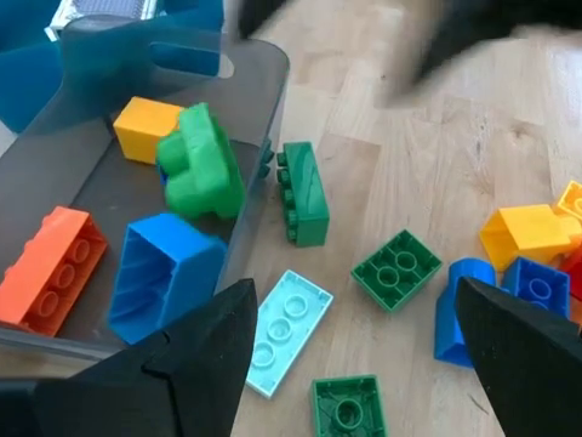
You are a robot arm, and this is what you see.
From the camera's viewpoint, the closer of the surface at (284, 250) and the pale cyan plate seen at (290, 328) is the pale cyan plate seen at (290, 328).
Taking depth into account, the pale cyan plate seen at (290, 328) and the surface at (23, 111) are 0.237 m apart.
The surface at (7, 236) lies at a distance from the surface at (51, 44) of about 0.121 m.
The surface at (51, 44) has a depth from the camera of 0.254 m.
